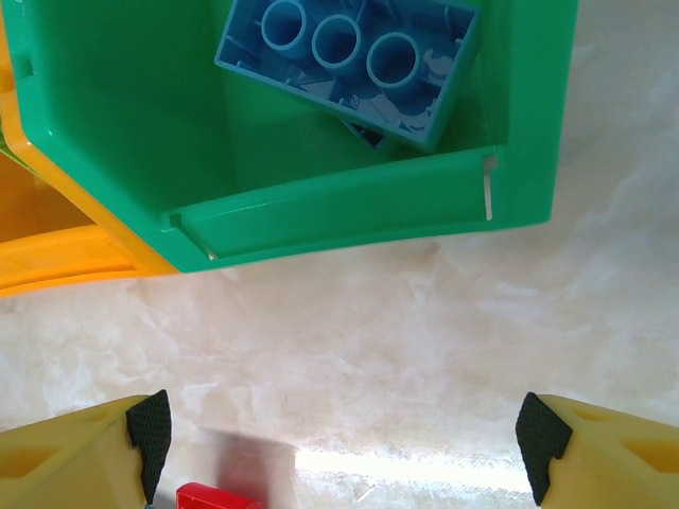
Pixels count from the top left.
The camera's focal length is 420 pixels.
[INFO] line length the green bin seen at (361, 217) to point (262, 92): 3.2 inches.
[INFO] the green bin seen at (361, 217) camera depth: 4.7 inches.
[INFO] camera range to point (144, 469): 3.3 inches.
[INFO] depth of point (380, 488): 6.5 inches.
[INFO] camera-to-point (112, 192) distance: 4.6 inches.
